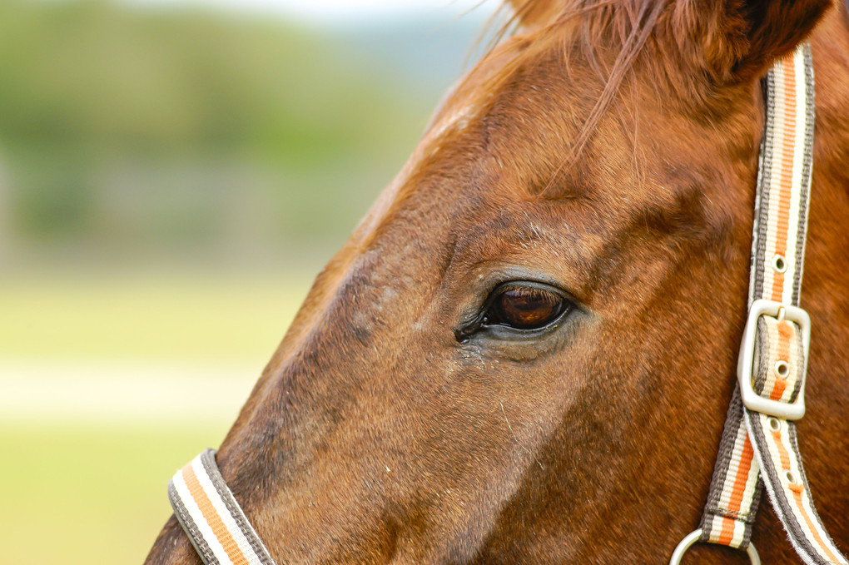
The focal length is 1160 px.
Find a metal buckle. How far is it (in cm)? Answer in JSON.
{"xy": [750, 359], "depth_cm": 51.7}
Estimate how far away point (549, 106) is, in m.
0.550
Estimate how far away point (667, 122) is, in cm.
53.8
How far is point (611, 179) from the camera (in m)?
0.530
